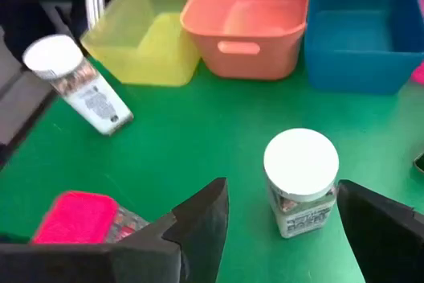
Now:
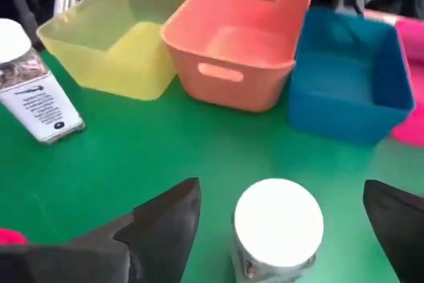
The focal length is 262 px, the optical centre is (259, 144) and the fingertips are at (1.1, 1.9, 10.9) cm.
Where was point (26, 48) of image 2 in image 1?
[79, 57]
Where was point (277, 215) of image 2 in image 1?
[298, 157]
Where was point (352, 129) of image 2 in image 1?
[371, 80]
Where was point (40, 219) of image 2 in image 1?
[116, 193]
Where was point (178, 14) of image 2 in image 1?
[193, 0]
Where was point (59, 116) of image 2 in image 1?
[113, 111]
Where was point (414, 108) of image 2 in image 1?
out of view
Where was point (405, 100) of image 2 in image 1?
[422, 41]
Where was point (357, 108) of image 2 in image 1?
[373, 59]
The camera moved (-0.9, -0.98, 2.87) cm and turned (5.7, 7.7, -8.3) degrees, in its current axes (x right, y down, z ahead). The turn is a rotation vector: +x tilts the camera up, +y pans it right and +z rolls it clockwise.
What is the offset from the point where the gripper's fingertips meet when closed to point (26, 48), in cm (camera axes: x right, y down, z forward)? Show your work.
Match in image 1: (79, 57)
Lens distortion: small
Without the rotation = (79, 57) rotated by (-5.7, -7.7, 8.3) degrees = (44, 48)
Shift in x = 44 - 26 = 18 px
Pixels from centre = 44 - 259 = -215 px
Depth = (focal length * move right - pixels from centre * move ahead) / shift = (262 * (-0.9) - (-215) * 2.87) / 18 = (-235.8 - (-617.05)) / 18 = 381.25 / 18 = 21.2 cm
Right of the camera: about -19.1 cm
Down from the camera: about -7.9 cm
From the fingertips = (right, down, depth) - fingertips = (-19.1, -7.9, 21.2) - (1.1, 1.9, 10.9) = (-20.2, -9.8, 10.3) cm
Between the fingers? no
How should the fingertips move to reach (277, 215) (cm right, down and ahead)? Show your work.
Match in image 1: (298, 157)
Lens distortion: small
Without the rotation = (298, 157) rotated by (-5.7, -7.7, 8.3) degrees = (259, 186)
Shift in y = 186 - 215 = -29 px
Pixels from centre = 186 - 144 = 42 px
Depth = (focal length * move down - pixels from centre * move ahead) / shift = (262 * (-0.98) - 42 * 2.87) / (-29) = (-256.76 - 120.54) / (-29) = -377.3 / (-29) = 13.0 cm
Right of the camera = (x - centre x) * depth / focal length = (277 - 259) * 13.0 / 262 = 0.9 cm
Down from the camera = (y - centre y) * depth / focal length = (215 - 144) * 13.0 / 262 = 3.5 cm
From the fingertips = (right, down, depth) - fingertips = (0.9, 3.5, 13.0) - (1.1, 1.9, 10.9) = (-0.2, 1.6, 2.1) cm
Between the fingers? no
